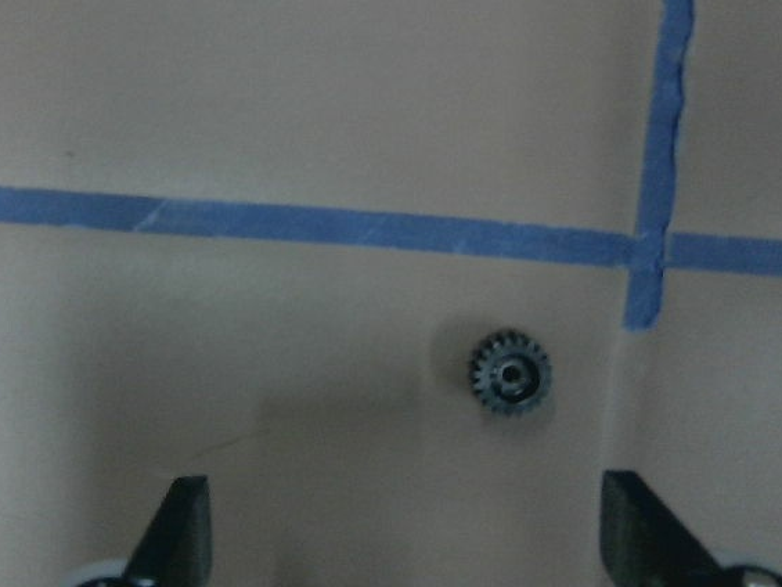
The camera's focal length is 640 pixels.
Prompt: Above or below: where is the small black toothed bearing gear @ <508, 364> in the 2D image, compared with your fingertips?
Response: The small black toothed bearing gear @ <508, 364> appears above the fingertips in the 2D image.

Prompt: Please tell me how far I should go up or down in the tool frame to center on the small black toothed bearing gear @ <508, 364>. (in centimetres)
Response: It's 2.6 centimetres up.

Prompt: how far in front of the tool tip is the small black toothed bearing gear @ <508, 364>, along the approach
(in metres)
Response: Estimated 0.020 metres.

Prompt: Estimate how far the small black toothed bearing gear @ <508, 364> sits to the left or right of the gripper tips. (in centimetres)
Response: About 3.1 centimetres right.

